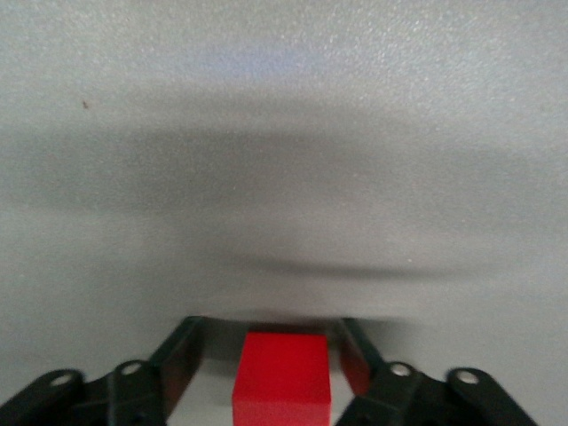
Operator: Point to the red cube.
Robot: (282, 379)
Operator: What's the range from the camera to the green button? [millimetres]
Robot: not in the image
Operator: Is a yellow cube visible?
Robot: no
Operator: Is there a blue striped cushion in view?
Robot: no
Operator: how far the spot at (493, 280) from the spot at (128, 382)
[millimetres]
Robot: 140 mm
